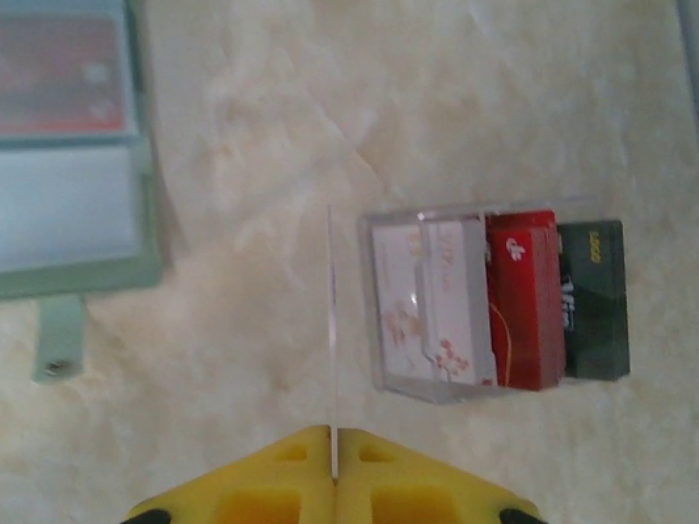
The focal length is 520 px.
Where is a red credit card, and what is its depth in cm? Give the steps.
Pixel: (525, 275)
Opposite edges: (520, 213), (530, 389)
Size in the image = √((530 − 520)² + (389 − 213)²) = 176 px
Actual size ≈ 9.3 cm
Distance from the camera = focal length × actual size ÷ size in the image = 520 × 9.3 ÷ 176 = 27.5 cm
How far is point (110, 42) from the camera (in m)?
0.25
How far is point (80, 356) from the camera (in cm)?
24.8
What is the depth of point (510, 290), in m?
0.27
